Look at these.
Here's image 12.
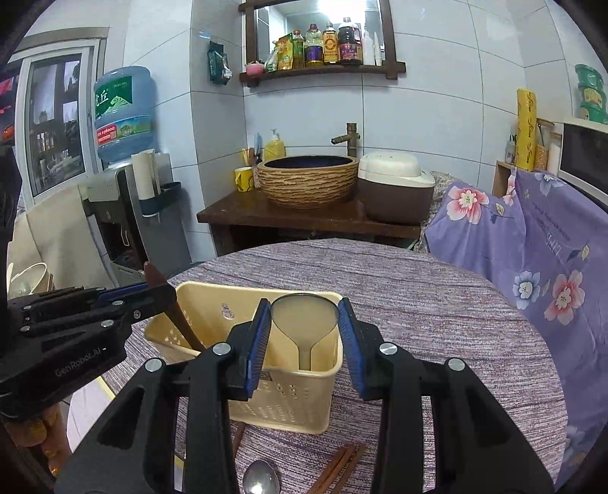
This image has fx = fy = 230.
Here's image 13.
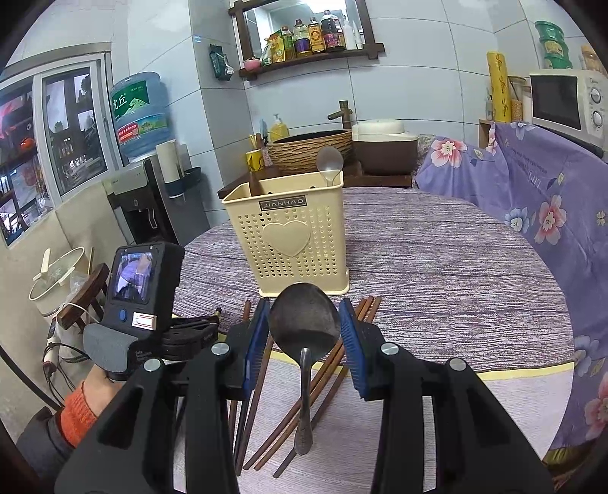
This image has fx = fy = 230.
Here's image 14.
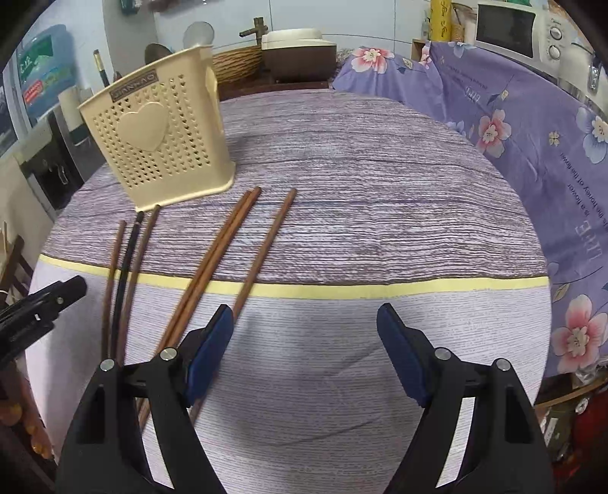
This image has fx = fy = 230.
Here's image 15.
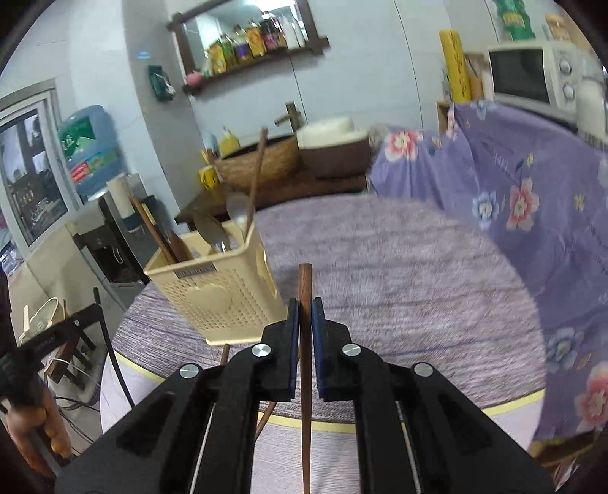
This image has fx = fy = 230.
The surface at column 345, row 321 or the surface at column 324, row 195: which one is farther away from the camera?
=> The surface at column 324, row 195
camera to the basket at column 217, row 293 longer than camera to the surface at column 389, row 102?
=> No
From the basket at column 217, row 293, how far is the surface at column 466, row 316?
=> 30.7cm
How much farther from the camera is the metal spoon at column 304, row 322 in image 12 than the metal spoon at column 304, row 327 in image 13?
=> 2.0cm
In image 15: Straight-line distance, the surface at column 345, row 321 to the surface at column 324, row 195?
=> 56.6cm
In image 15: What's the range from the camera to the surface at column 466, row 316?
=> 23.7cm
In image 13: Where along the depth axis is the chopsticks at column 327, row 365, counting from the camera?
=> 22.1cm
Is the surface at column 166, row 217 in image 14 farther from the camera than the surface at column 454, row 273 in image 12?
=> No
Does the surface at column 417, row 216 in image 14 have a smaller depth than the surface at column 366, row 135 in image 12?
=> Yes
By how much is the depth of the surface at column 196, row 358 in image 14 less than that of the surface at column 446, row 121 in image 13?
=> 85.1cm
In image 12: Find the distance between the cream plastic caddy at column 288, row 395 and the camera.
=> 13.7cm
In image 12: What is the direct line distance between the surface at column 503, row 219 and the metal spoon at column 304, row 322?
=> 73.7cm
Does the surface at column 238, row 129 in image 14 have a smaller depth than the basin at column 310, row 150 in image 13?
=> Yes
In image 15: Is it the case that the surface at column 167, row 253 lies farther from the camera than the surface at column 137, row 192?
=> No
